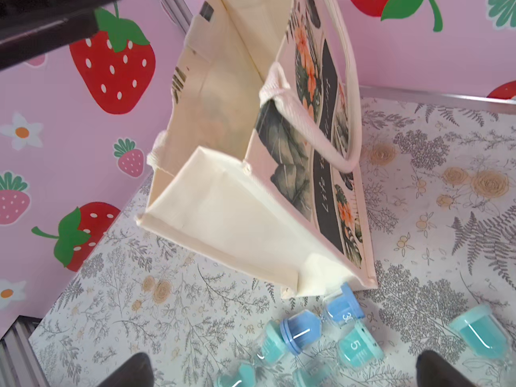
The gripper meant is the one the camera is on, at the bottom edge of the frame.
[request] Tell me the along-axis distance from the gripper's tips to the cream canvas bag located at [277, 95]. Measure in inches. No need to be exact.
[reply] 5 inches
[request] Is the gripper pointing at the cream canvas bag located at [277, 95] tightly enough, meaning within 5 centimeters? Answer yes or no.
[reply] no
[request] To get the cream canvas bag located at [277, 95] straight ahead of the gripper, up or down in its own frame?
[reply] up
